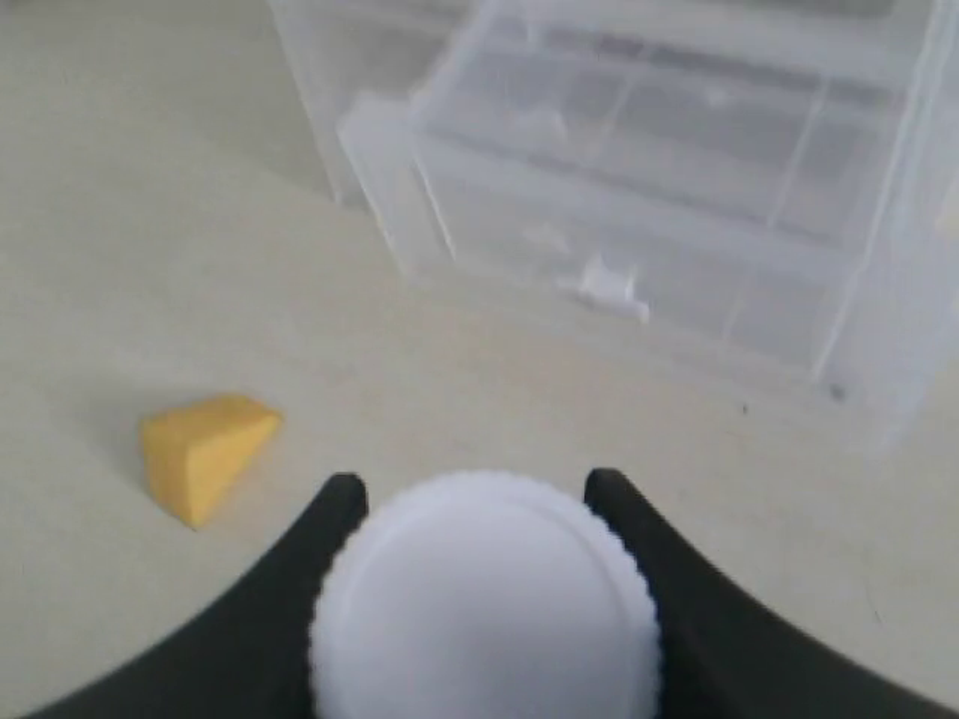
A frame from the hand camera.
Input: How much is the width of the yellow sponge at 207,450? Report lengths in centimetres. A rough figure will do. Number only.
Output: 5
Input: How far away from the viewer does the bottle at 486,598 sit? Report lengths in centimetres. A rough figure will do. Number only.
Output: 8
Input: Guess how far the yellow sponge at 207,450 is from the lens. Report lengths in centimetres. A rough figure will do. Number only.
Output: 37
